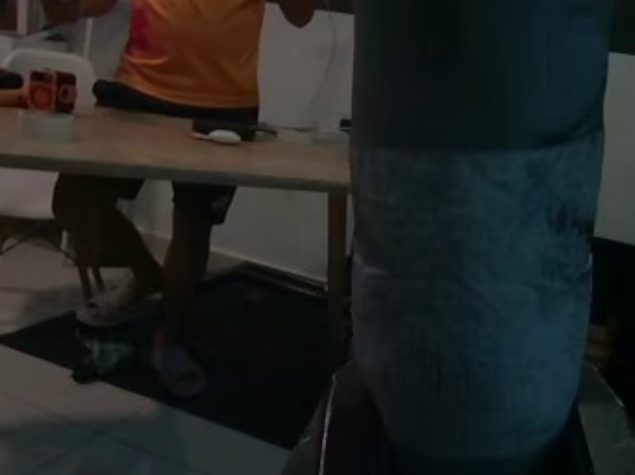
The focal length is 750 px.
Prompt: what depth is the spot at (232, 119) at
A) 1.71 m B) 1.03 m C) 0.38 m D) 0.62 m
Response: A

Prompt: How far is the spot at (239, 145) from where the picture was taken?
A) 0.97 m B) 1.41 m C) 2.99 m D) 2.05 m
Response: B

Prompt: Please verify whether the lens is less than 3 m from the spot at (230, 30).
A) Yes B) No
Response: A

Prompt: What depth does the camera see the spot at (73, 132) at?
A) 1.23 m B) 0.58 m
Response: A

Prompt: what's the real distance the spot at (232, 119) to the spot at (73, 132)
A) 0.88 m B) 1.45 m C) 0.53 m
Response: C

